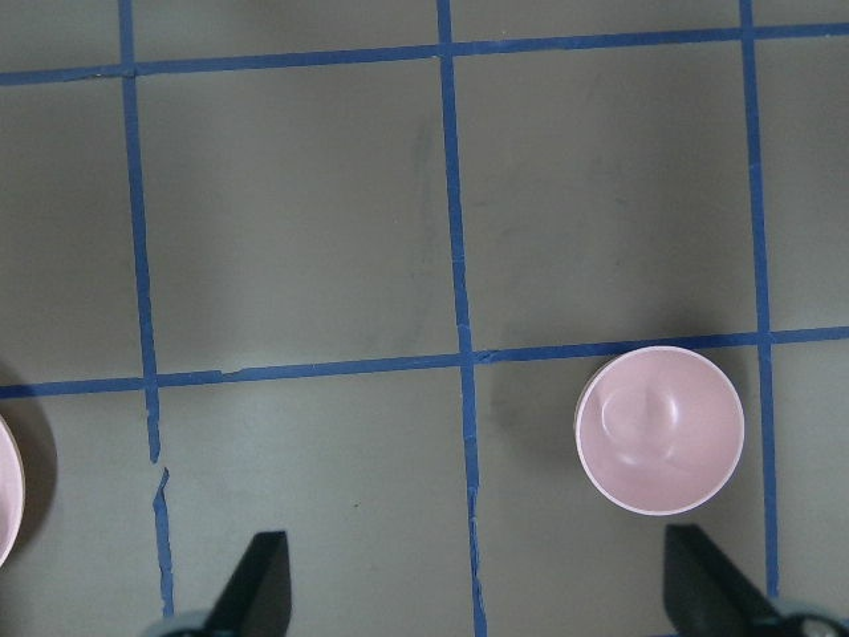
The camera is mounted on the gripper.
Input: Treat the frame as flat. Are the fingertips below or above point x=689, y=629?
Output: Above.
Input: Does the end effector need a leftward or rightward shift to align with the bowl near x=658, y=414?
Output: right
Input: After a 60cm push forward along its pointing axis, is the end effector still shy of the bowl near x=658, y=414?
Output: No.
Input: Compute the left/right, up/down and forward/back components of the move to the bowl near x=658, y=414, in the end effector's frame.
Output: Right by 16.4cm, down by 4.8cm, forward by 31.4cm.
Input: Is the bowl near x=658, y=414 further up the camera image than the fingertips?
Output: Yes.
